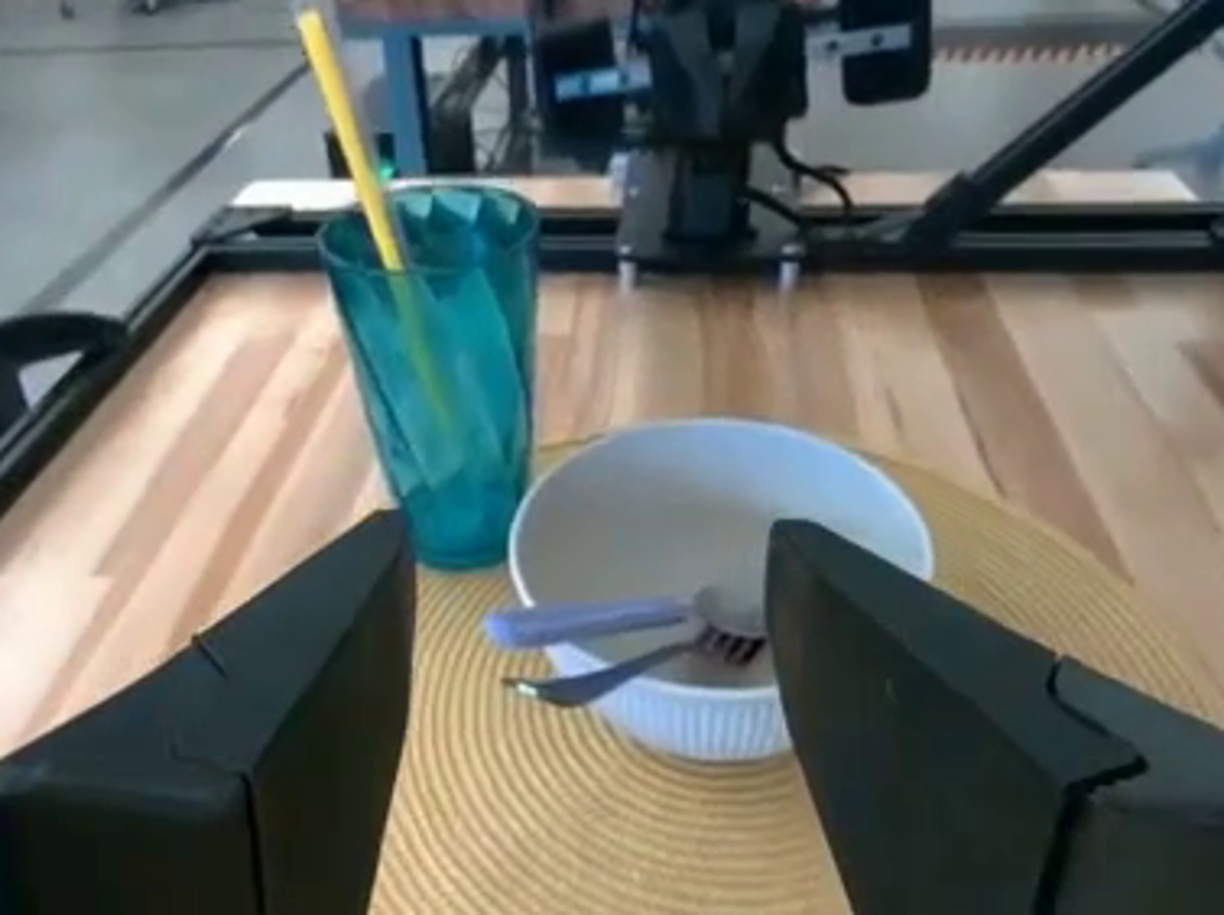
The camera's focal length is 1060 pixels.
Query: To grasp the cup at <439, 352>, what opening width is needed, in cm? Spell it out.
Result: Seven centimetres
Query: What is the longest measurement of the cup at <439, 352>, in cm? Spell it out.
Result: Eighteen centimetres
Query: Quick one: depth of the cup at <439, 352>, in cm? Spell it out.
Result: Forty-three centimetres
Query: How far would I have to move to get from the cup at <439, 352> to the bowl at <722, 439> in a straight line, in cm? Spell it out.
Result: Thirteen centimetres
